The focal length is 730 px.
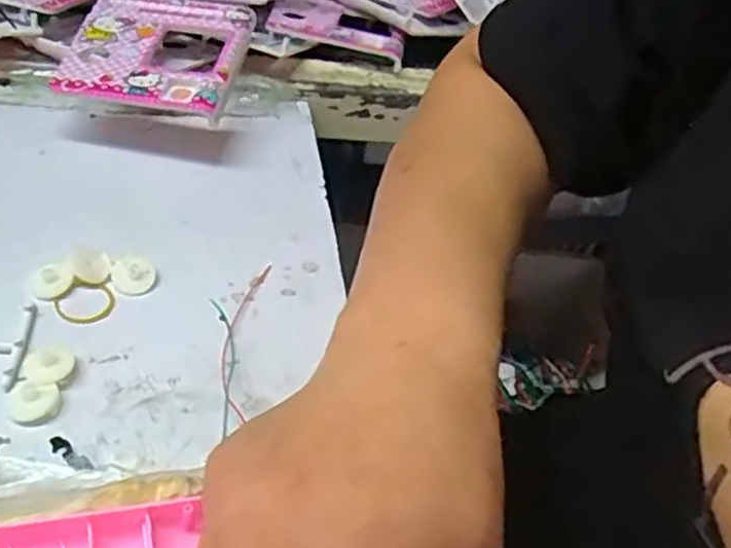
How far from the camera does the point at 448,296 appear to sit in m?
0.261

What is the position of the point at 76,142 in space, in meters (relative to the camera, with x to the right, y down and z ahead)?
(-0.192, -0.087, 0.461)

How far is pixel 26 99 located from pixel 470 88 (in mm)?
318

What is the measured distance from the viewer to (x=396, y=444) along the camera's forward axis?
0.684ft

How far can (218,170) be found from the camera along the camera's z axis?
0.468m

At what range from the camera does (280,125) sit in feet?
1.698

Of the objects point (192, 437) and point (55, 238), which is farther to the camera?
point (55, 238)

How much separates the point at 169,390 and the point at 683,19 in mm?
255

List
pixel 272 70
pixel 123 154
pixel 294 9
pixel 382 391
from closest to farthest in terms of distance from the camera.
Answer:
1. pixel 382 391
2. pixel 123 154
3. pixel 272 70
4. pixel 294 9

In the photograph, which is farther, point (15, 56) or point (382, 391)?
point (15, 56)

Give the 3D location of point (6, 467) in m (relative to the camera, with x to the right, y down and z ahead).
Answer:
(-0.147, 0.080, 0.290)

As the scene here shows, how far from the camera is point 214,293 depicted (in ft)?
1.270

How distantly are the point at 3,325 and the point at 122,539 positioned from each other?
14.3 centimetres

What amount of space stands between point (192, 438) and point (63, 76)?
255mm

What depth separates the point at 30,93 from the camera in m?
0.490

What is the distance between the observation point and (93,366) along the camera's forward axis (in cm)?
33.8

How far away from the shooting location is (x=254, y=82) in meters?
0.529

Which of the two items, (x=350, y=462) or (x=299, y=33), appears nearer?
(x=350, y=462)

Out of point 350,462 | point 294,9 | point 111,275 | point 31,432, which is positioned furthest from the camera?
point 294,9

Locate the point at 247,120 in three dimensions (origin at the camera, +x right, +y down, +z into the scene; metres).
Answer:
(-0.085, -0.110, 0.513)

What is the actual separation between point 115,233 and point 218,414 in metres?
0.130

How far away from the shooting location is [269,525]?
0.192 metres

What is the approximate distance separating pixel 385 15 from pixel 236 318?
362 millimetres
